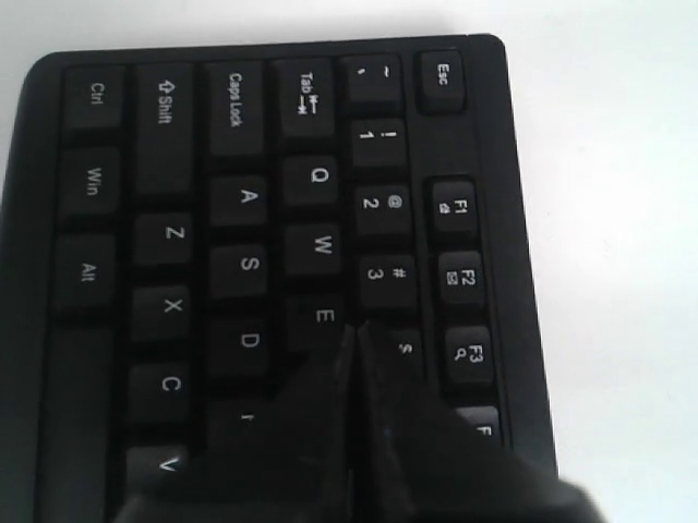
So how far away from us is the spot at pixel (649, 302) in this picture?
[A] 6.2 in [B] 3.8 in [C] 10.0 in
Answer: A
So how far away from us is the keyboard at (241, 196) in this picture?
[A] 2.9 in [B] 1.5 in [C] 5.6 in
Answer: C
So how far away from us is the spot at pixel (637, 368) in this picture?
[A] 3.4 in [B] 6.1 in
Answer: B
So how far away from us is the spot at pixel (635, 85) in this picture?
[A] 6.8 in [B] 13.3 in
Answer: A
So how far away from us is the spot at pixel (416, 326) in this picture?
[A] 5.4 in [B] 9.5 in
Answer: A
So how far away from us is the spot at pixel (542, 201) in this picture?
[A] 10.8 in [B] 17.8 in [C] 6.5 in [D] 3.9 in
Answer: C
